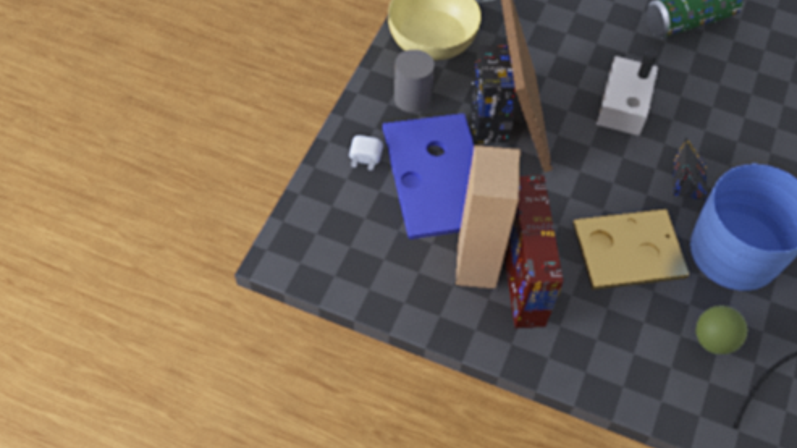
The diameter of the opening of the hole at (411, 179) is 0.03 meters.
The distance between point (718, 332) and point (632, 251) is 0.15 meters.
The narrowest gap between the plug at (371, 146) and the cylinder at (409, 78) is 0.07 meters.
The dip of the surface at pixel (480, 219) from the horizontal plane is 90 degrees.
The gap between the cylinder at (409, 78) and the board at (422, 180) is 0.02 meters.
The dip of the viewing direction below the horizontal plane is 57 degrees.
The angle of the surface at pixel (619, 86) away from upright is 90 degrees.
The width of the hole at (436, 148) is 0.03 meters.
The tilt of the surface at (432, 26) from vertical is 90 degrees.
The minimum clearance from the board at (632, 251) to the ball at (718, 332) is 0.06 meters.
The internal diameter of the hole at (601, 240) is 0.03 meters.
